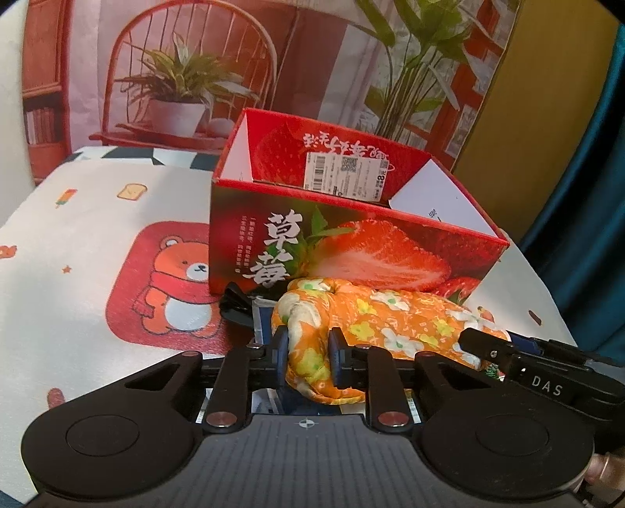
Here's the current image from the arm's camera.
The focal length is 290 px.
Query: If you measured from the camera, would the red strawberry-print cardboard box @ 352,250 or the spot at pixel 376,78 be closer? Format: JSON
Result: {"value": "red strawberry-print cardboard box @ 352,250"}
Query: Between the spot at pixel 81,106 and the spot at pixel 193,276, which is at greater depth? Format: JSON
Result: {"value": "spot at pixel 81,106"}
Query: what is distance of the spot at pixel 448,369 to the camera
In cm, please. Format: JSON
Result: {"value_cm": 8.3}
